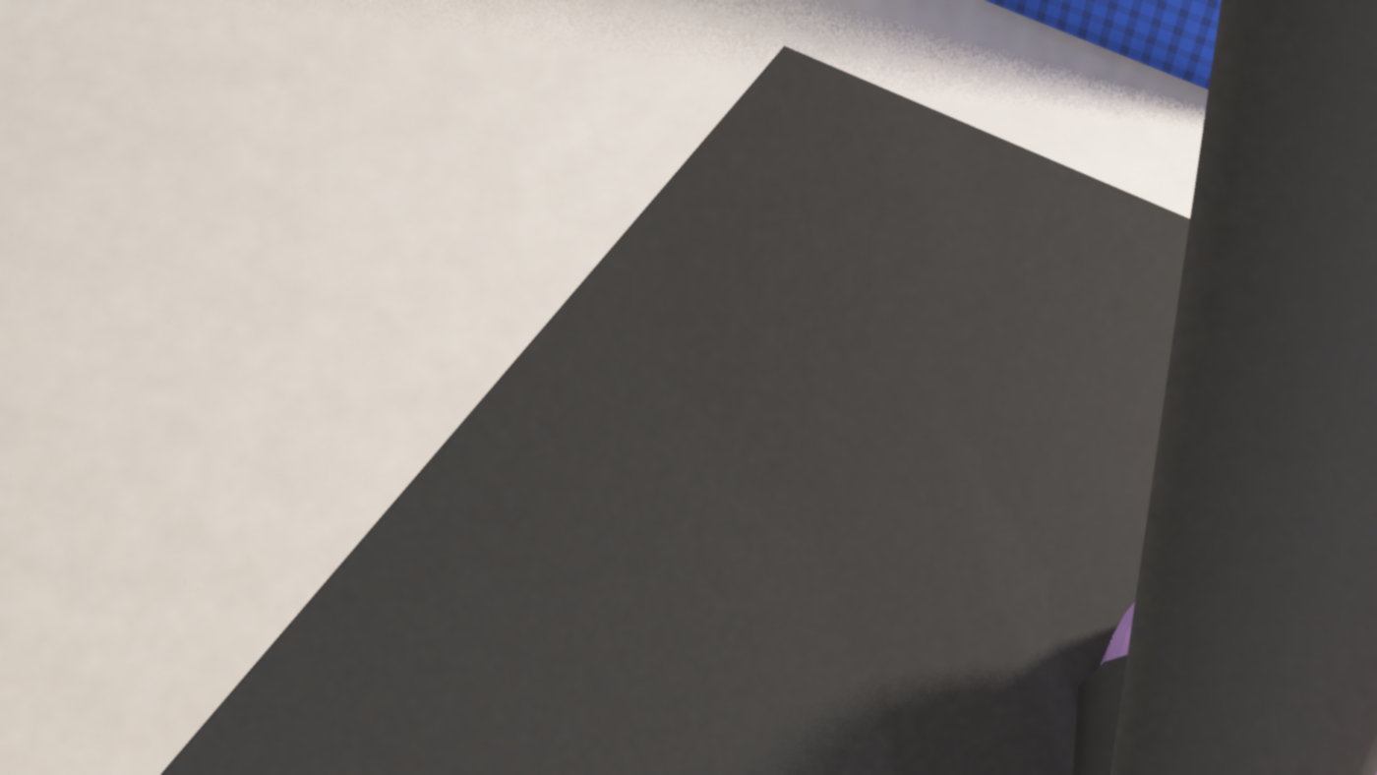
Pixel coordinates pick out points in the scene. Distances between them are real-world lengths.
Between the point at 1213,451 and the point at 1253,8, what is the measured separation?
0.084 meters

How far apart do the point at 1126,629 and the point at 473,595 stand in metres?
0.249

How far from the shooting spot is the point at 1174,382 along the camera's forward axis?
274 mm

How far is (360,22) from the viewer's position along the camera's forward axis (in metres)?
1.828

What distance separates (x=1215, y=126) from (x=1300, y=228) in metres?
0.020

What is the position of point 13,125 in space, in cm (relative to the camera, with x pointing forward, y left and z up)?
(173.8, 68.4, 26.6)

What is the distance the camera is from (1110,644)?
0.625 m

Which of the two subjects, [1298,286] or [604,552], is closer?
[1298,286]

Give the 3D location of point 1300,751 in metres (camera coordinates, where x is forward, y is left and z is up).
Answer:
(0.322, -0.115, -0.068)

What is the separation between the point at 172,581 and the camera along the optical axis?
1.429 meters

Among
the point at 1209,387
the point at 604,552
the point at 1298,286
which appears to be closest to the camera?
the point at 1298,286

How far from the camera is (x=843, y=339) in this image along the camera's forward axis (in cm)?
74.6

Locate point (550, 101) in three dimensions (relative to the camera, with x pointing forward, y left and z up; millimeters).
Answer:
(1758, 142, 293)

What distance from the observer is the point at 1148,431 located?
2.356ft

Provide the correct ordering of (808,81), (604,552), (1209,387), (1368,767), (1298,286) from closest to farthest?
(1298,286), (1209,387), (1368,767), (604,552), (808,81)

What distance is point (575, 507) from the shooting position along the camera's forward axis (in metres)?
0.696

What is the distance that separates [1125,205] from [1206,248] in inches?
22.35

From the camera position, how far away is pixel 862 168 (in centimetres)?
80.5

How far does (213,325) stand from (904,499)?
3.410 ft

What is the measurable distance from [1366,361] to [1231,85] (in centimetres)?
4.2

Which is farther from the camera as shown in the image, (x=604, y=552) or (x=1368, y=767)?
(x=604, y=552)

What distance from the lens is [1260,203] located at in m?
0.222

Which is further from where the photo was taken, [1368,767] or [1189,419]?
[1368,767]
